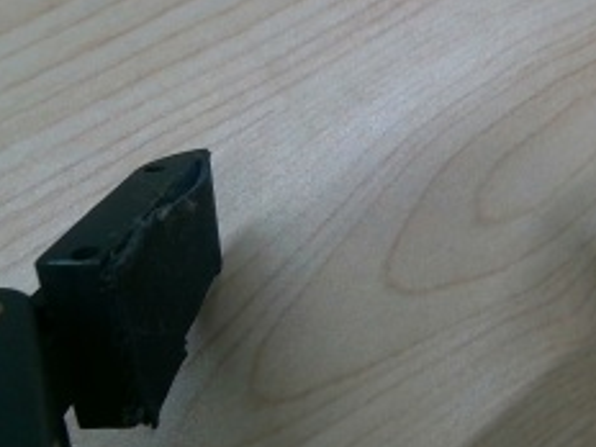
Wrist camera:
Please report the distance between the lens and the point at (x=291, y=32).
12.7 centimeters

How far is the point at (x=342, y=129) from where the picture was taken?
11.6 centimeters

Determine whether the point at (x=476, y=14) is positioned at a distance of less than 23 centimeters from the camera. True or false?
True

